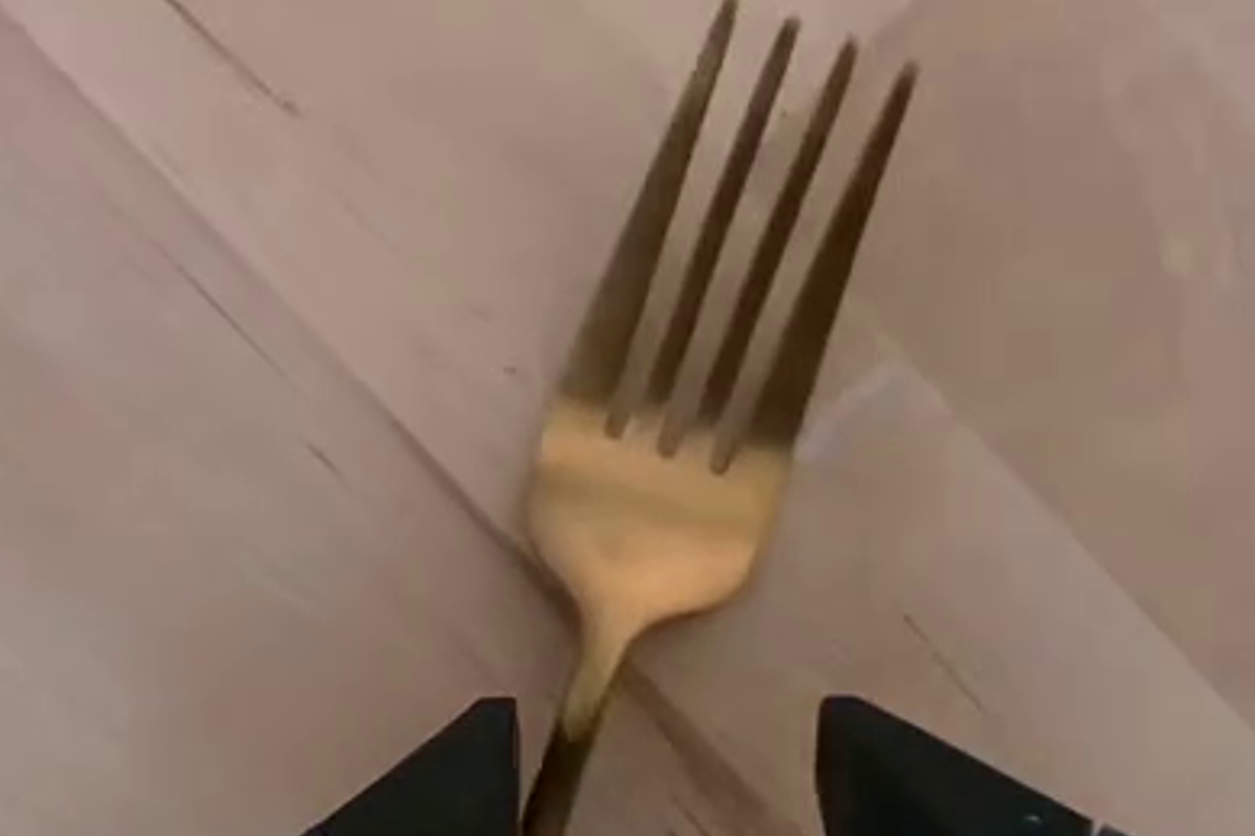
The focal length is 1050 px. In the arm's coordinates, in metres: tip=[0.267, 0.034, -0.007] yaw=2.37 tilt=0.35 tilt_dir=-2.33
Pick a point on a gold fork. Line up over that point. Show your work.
Gold fork: at (675, 453)
Going straight down, the gripper lands at: (683, 724)
Gap right in the picture ≈ -0.002 m
Gap up in the picture ≈ 0.029 m
Picture right, in the arm's axes = (cos(yaw), sin(yaw)) = (cos(2.37), sin(2.37)) = (-0.717, 0.697)
Picture up, in the arm's axes = (-sin(yaw), cos(yaw)) = (-0.697, -0.717)
Move = gap right × picture right + gap up × picture up = -0.002 × (-0.717, 0.697) + 0.029 × (-0.697, -0.717) = (-0.019, -0.022) m
Goal = tip + move = (0.267, 0.034) + (-0.019, -0.022) = (0.248, 0.012) m
Length of the move = √((-0.019)² + (-0.022)²) = 0.029 m
Lined up before moving (within 0.02 m)? 0.029 ≥ 0.02, so no
